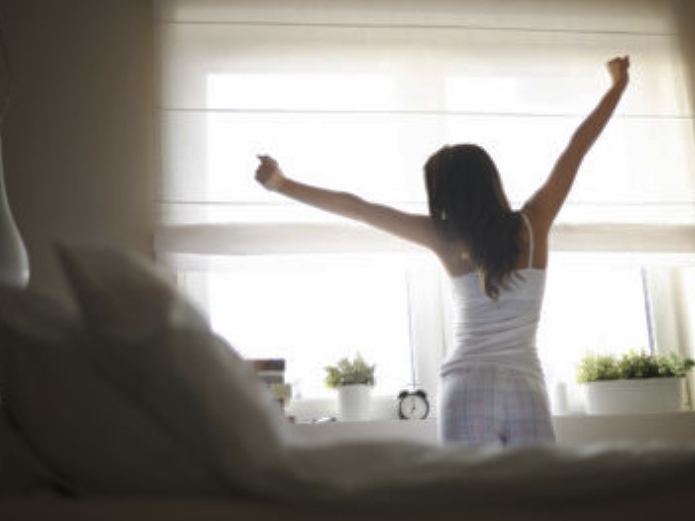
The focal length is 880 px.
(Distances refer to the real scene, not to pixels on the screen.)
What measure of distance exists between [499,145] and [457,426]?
1199 millimetres

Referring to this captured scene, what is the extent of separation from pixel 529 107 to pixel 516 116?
73 mm

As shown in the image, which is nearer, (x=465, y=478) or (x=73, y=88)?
(x=465, y=478)

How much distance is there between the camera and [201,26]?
2888 millimetres

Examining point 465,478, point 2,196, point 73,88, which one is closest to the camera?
point 465,478

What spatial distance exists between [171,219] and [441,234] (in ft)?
3.07

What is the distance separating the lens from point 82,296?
801 millimetres

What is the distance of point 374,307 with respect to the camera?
2.97m

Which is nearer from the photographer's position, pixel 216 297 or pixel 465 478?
pixel 465 478

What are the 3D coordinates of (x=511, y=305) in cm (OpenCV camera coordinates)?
(38, 10, 204)

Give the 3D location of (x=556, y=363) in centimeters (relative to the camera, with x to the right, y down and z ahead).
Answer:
(71, 35, 300)

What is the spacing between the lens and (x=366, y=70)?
293 centimetres

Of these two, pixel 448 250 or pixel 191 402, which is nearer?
pixel 191 402

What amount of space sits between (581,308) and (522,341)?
1090 millimetres

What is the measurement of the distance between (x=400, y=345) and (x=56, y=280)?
3.66 ft

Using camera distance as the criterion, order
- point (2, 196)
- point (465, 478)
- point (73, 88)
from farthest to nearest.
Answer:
point (73, 88) → point (2, 196) → point (465, 478)

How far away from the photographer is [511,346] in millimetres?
2021

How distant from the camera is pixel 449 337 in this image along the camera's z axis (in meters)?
2.90

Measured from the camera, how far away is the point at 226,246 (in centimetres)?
268

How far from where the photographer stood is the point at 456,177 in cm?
211

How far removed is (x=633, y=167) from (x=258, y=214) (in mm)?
1265

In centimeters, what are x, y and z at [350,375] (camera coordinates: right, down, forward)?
(1, 36, 279)

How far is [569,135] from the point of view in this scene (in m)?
2.95
